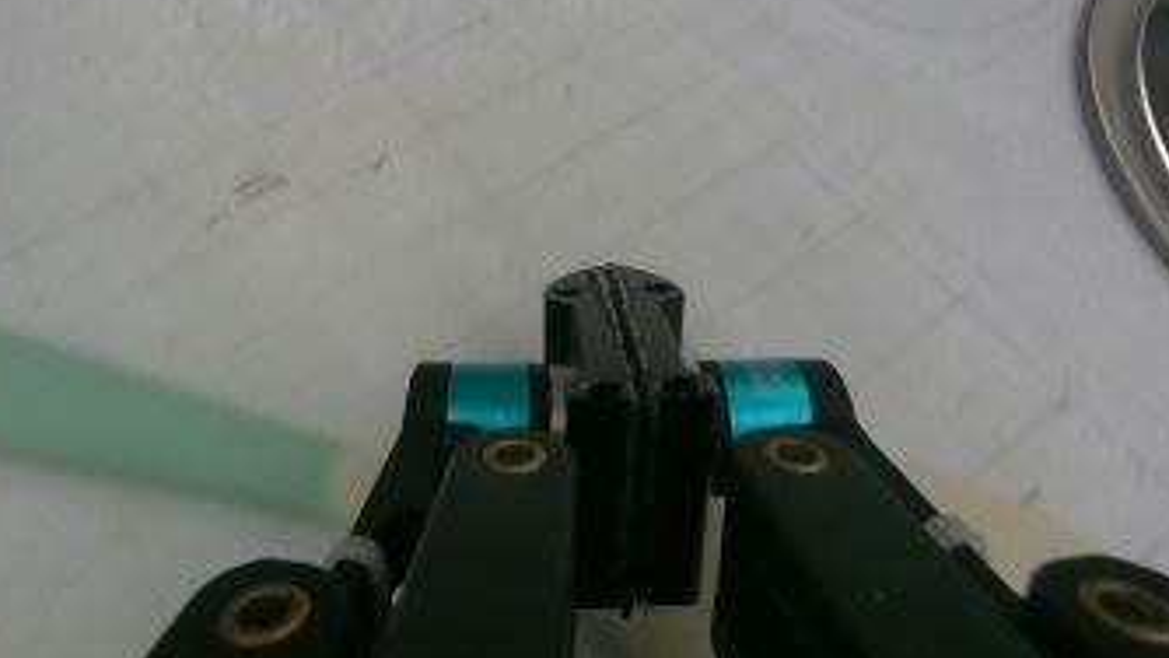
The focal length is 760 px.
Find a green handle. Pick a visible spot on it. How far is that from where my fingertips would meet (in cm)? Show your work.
Where the fingertips would meet: at (587, 351), depth ≈ 11.2 cm
Green handle: at (50, 404), depth ≈ 11.4 cm
Ahead = object depth - fingertip depth = 11.4 - 11.2 = 0.2 cm
Right of the fingertips ≈ -8.1 cm
Down from the fingertips ≈ 0.8 cm
Straight-line distance = sqrt(ahead^2 + right^2 + down^2) = sqrt(0.2^2 + (-8.1)^2 + 0.8^2) = 8.1 cm
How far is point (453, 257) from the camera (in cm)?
12.3
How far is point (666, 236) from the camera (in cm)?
12.3
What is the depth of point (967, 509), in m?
0.099
